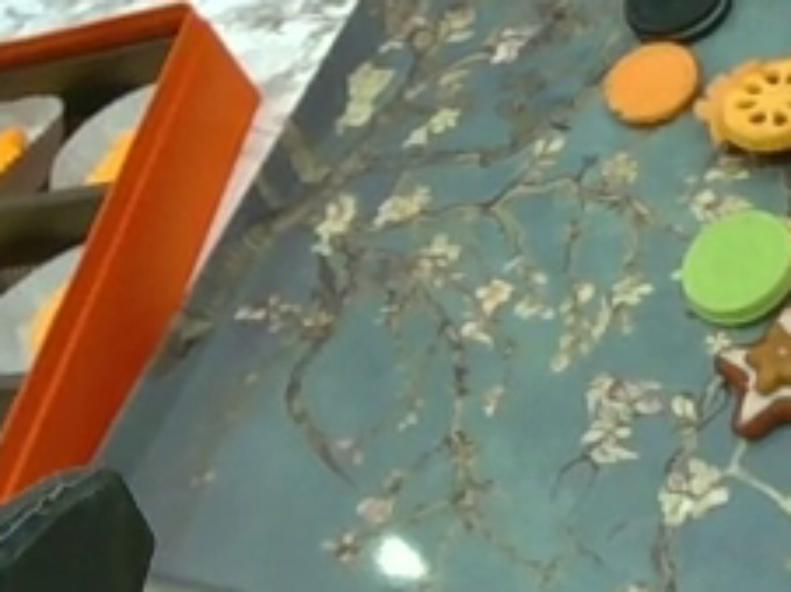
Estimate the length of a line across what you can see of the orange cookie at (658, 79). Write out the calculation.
Real size ~ 3.9 cm
Edge pixels: (609, 104), (694, 62)
Apparent size = sqrt((694 - 609)**2 + (104 - 62)**2) = 95 px
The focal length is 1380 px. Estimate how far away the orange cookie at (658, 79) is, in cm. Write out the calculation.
Distance from the camera = focal length * real size / apparent size = 1380 * 3.9 / 95 = 56.7 cm
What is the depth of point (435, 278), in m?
0.565
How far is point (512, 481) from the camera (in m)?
0.492
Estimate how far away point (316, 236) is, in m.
0.609
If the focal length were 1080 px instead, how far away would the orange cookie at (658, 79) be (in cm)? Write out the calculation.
Distance from the camera = focal length * real size / apparent size = 1080 * 3.9 / 95 = 44.3 cm
